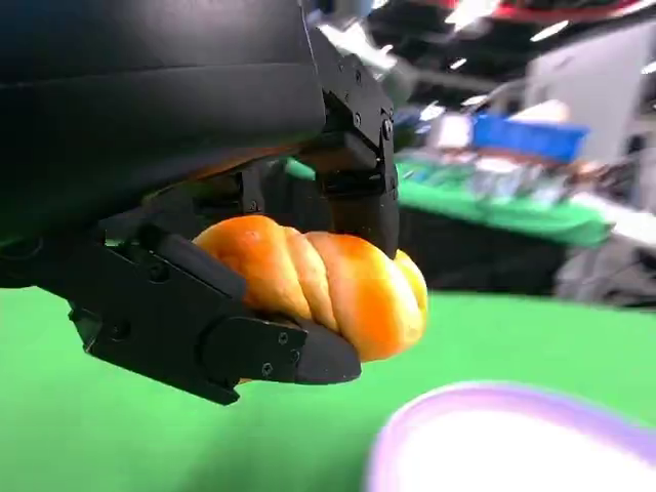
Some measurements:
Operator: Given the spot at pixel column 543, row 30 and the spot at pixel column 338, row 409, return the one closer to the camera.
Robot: spot at pixel column 338, row 409
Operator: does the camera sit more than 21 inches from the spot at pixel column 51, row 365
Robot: No.
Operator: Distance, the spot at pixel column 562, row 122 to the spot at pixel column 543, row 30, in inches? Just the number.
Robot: 185.0
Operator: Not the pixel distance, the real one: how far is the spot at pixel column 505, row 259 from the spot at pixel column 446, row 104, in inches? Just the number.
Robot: 174.9
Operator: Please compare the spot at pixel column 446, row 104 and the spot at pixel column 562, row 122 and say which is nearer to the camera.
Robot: spot at pixel column 562, row 122
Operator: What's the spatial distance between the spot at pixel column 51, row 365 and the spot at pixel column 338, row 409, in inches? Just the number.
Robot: 7.5
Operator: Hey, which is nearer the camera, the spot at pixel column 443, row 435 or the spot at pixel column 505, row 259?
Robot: spot at pixel column 443, row 435
